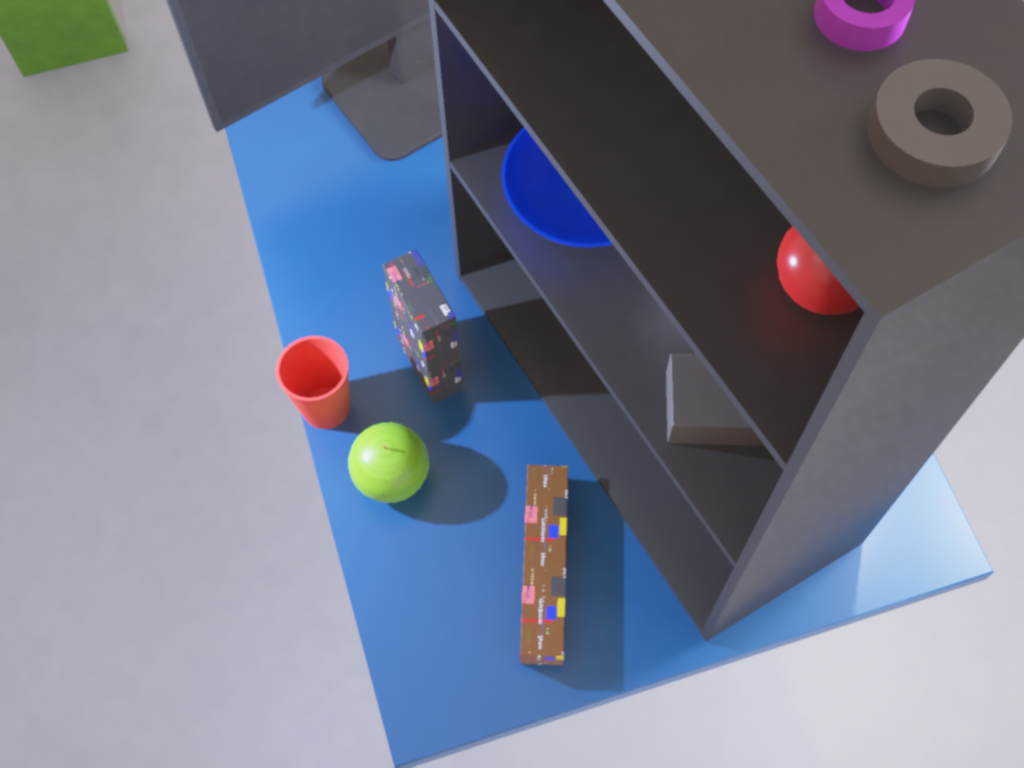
distance from the monitor seen at (310, 44) to the box seen at (544, 566) in feet? -> 2.1 feet
distance from the spot at pixel (764, 587) to the spot at pixel (506, 250) in feet? -> 1.7 feet
depth from camera for the box seen at (544, 566)
Use feet. -> 4.0 feet
How far into the scene is the monitor seen at (310, 44), counting from the camera in feet? -> 4.5 feet
Which lies at the greater depth: the spot at pixel (292, 432) or the spot at pixel (493, 448)? -> the spot at pixel (292, 432)
Estimate depth: the spot at pixel (506, 250). Use feet. -> 4.7 feet
